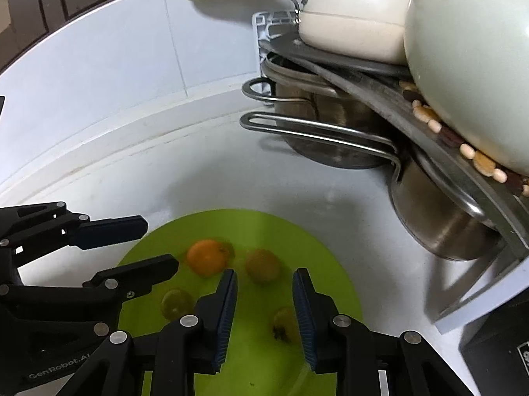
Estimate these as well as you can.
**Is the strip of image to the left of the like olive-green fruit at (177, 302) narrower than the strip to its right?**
yes

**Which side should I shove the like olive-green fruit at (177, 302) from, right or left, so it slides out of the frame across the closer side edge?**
right

